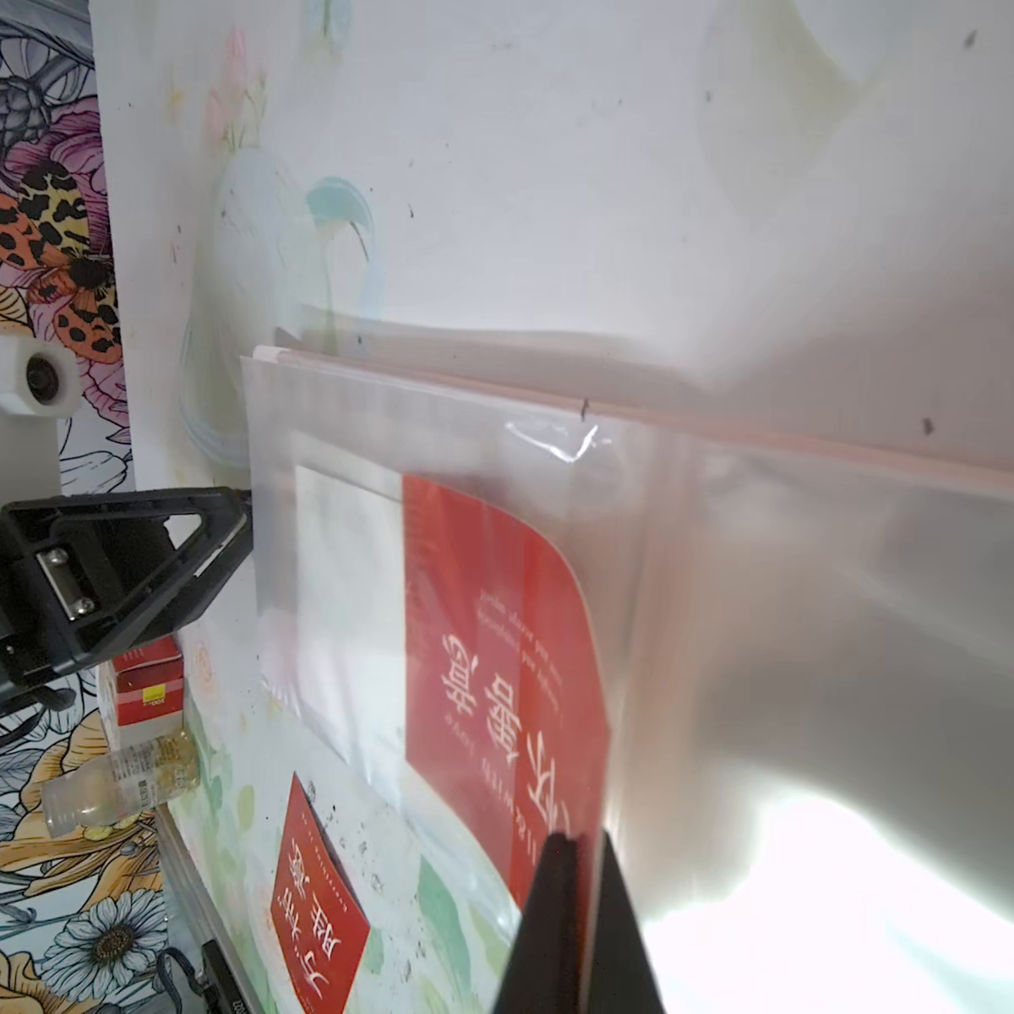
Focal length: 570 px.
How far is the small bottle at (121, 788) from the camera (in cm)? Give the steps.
Physical size: about 4.9 cm
Opposite edges: (109, 753), (131, 815)
Apparent size = sqrt((131 - 109)^2 + (815 - 753)^2) = 66 px
Distance = focal length * physical size / apparent size = 570 * 4.9 / 66 = 42.3 cm
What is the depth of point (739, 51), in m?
0.109
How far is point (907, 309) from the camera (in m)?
0.095
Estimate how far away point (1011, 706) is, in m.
0.088
